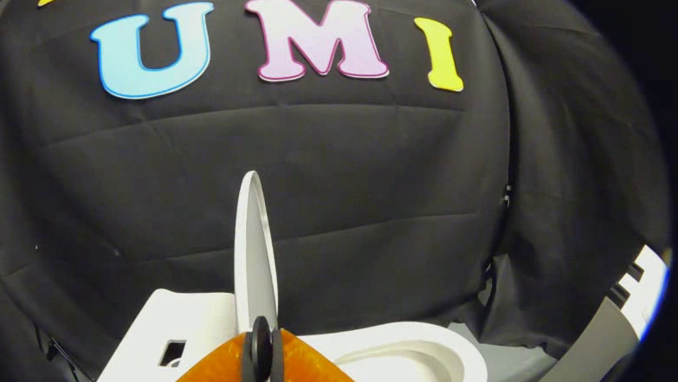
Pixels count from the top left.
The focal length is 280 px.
Prompt: How far away from the viewer does the point at (x=380, y=332) sit? Tell me briefly.
Response: 57.1 centimetres or so.

Prompt: What is the depth value of the point at (x=231, y=73)? Tell me briefly.
Response: Approximately 62.1 centimetres.

Prompt: Depth to the point at (x=366, y=240), please. Tell me briefly.
Response: 84.7 centimetres, roughly.

Prompt: the depth at the point at (x=240, y=55)? Tell me briefly.
Response: Looks like 61.9 centimetres.

Prompt: Compute the depth of the point at (x=114, y=342) in camera coordinates. Tell me briefly.
Response: I'd estimate 59.2 centimetres.

Prompt: does the point at (x=102, y=147) sit closer to the lens than the point at (x=252, y=30) does
Response: yep

Prompt: What distance is there between the point at (x=102, y=147) and the point at (x=380, y=332)? Tell me briefly.
Response: My estimate is 84.5 centimetres.

